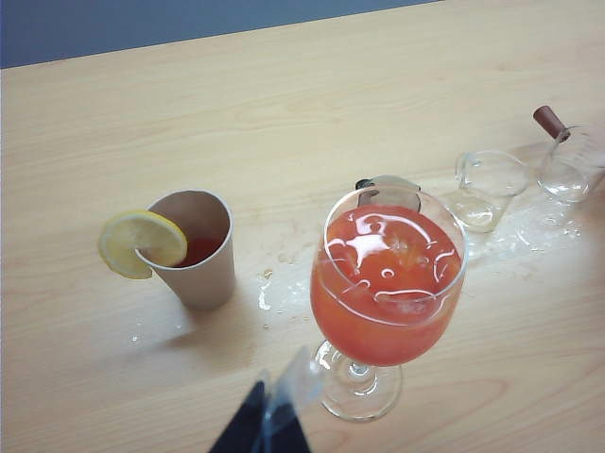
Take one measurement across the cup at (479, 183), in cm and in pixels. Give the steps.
Actual span ≈ 7.2 cm
Opposite edges: (457, 166), (508, 206)
Span in pixels = √((508 - 457)² + (206 - 166)²) = 65 px
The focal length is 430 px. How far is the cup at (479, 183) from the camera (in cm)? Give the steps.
Depth = focal length · actual span / span in pixels = 430 · 7.2 / 65 = 47.6 cm
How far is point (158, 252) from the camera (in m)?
0.33
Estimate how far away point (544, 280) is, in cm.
40.6
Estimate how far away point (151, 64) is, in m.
0.61
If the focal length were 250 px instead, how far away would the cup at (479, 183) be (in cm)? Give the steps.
Depth = focal length · actual span / span in pixels = 250 · 7.2 / 65 = 27.7 cm
